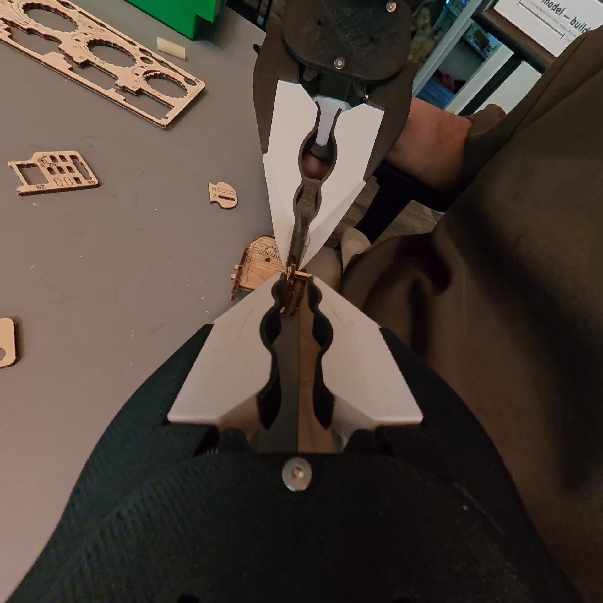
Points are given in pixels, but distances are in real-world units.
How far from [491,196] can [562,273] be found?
0.294 feet

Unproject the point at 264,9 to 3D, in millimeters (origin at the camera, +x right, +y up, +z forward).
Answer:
(-316, 2504, 2170)

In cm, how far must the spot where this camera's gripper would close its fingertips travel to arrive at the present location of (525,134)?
23.9

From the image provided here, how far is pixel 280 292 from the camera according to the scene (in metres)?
0.115

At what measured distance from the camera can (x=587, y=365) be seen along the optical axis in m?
0.141

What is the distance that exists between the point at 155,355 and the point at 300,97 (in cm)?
16.3

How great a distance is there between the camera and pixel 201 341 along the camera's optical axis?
0.088 metres

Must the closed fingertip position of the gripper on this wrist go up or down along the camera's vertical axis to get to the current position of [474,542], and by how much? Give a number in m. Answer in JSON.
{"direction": "down", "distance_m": 0.054}

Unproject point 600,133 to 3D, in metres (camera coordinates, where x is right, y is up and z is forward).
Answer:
(0.198, 0.111, 0.167)

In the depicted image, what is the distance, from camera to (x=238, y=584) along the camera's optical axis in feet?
0.124

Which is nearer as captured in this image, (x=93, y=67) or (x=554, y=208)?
(x=554, y=208)

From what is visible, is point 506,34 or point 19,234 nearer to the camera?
point 19,234

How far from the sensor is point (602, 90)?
0.177 meters

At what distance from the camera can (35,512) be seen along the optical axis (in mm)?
95

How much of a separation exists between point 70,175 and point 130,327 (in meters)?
0.104

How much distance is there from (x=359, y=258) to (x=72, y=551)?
0.292 meters

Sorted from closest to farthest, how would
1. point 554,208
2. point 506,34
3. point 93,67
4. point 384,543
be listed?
point 384,543, point 554,208, point 93,67, point 506,34

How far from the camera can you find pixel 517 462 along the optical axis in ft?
0.493

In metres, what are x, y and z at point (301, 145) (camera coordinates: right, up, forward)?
(0.000, 0.089, 0.144)

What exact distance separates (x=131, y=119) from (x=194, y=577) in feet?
0.886

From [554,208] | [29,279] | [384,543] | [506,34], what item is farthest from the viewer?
[506,34]

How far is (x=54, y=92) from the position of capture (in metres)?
0.177

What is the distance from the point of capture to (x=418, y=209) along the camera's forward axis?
1.876 m

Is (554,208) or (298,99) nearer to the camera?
(298,99)

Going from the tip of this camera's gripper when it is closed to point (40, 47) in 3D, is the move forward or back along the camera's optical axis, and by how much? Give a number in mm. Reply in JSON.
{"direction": "forward", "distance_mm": 35}

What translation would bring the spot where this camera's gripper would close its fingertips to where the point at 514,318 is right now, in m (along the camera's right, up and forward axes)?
(0.148, -0.027, 0.023)

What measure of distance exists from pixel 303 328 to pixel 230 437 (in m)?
0.131
